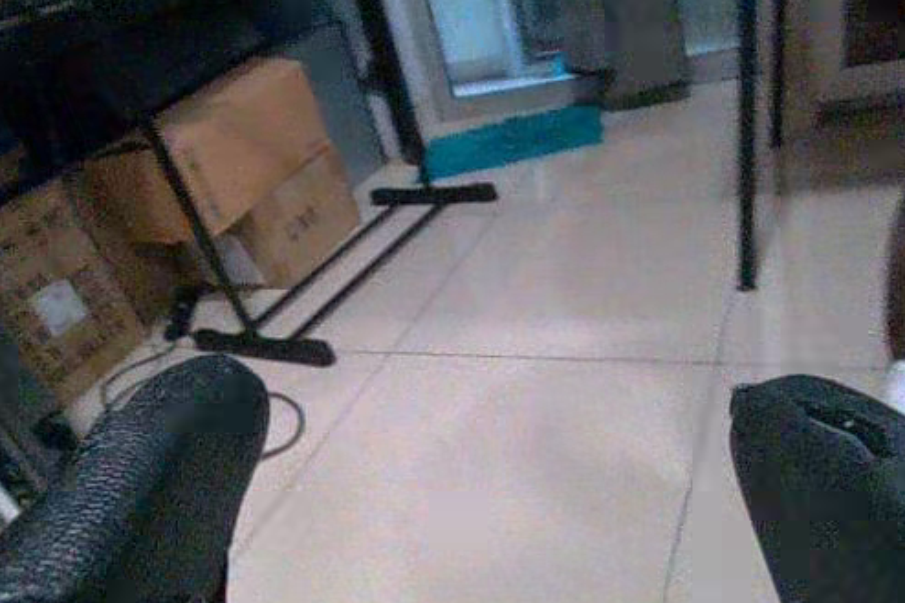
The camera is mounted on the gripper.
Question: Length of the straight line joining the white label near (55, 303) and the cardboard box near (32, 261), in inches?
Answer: It comes to 3.5 in.

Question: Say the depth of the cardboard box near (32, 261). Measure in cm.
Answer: Its depth is about 136.1 cm.

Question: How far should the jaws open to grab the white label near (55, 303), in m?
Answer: Maybe 0.080 m.

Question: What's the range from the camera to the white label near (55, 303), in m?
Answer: 1.400 m.

